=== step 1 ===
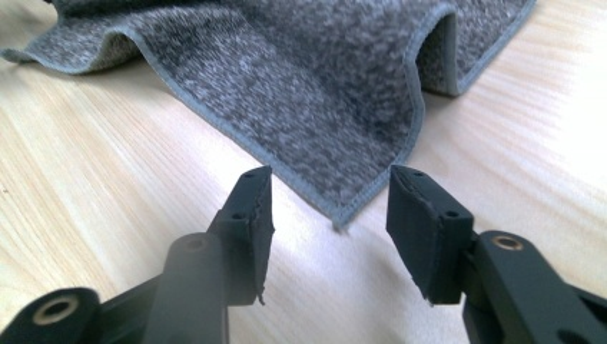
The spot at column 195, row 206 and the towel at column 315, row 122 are 7 cm apart.
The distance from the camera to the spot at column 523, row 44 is 18 cm.
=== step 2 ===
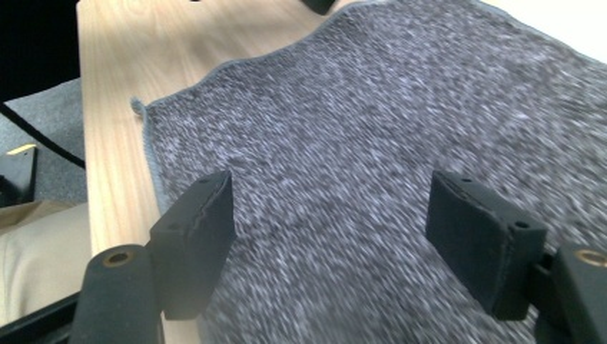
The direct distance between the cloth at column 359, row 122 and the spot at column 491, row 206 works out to 12 cm.
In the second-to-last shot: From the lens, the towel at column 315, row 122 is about 16 cm away.
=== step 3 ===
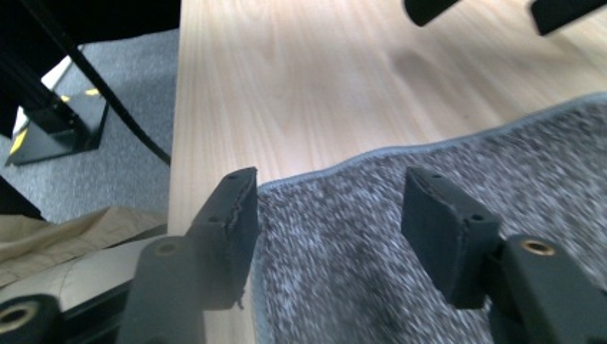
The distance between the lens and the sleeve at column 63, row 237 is 27 cm.
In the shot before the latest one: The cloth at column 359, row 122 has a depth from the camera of 19 cm.
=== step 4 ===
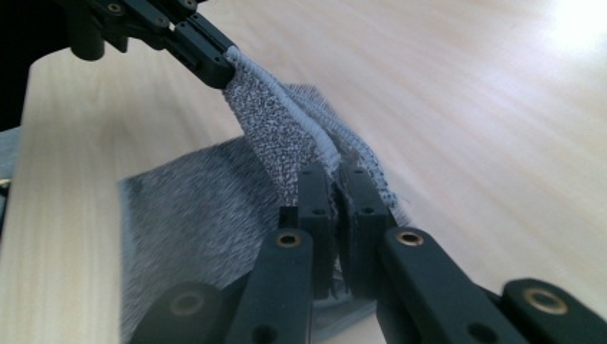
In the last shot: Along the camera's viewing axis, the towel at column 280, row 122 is 15 cm out.
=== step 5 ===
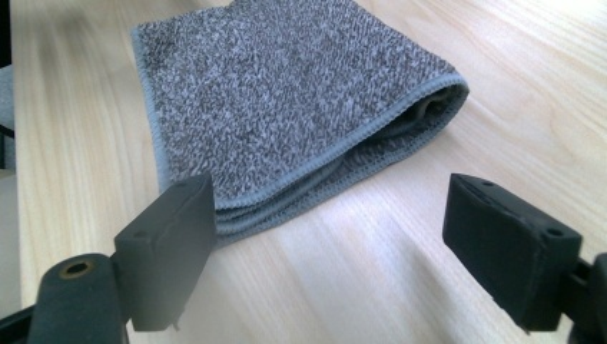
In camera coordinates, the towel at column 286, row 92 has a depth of 15 cm.
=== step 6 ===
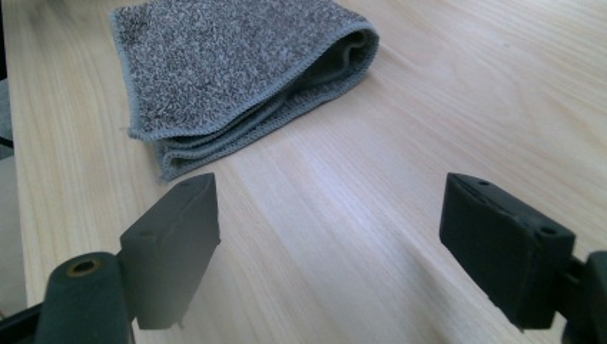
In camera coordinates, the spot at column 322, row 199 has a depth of 14 cm.
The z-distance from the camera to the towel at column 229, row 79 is 17 cm.
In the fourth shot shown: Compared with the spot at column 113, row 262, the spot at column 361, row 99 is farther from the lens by 7 cm.
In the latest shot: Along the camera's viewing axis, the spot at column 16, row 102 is 22 cm out.
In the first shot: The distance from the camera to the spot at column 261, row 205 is 8 cm.
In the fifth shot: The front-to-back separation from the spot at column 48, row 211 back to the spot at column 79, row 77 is 6 cm.
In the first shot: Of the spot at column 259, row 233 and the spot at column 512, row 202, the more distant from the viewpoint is the spot at column 512, row 202.
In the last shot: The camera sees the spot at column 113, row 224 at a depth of 15 cm.
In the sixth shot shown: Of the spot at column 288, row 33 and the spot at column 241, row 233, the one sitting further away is the spot at column 288, row 33.
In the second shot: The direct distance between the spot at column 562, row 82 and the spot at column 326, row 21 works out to 17 cm.
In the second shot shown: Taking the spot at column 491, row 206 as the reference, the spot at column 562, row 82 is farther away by 11 cm.
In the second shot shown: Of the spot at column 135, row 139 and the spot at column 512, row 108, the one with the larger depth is the spot at column 135, row 139.
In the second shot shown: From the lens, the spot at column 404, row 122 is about 18 cm away.
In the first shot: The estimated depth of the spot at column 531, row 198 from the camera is 13 cm.
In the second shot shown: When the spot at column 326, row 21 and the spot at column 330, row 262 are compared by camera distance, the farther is the spot at column 326, row 21.
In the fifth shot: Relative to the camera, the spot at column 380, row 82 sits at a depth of 13 cm.
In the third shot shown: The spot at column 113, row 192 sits 102 cm from the camera.
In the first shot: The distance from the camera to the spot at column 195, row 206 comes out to 14 cm.
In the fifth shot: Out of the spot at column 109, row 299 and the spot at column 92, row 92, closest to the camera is the spot at column 109, row 299.
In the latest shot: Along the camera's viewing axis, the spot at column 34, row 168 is 18 cm out.
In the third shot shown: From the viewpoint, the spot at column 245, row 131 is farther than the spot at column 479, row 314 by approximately 7 cm.
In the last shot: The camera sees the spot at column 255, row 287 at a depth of 13 cm.
